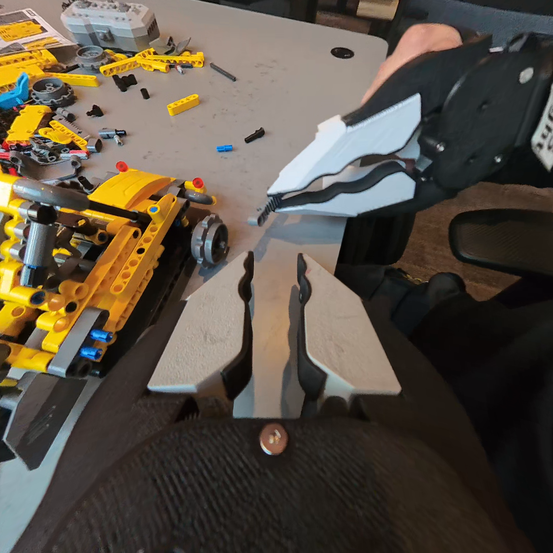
Depth reading at the black axle near column 223, row 71, in cm? -> 30.0
Depth reading at the short yellow beam near column 183, row 104, in cm? -> 26.3
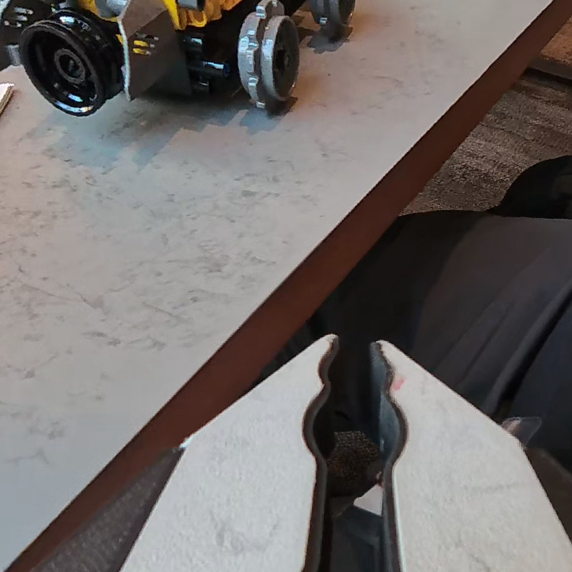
Depth reading at point column 209, row 504, in cm? -> 8.1
Depth reading at point column 253, row 402, in cm? -> 10.5
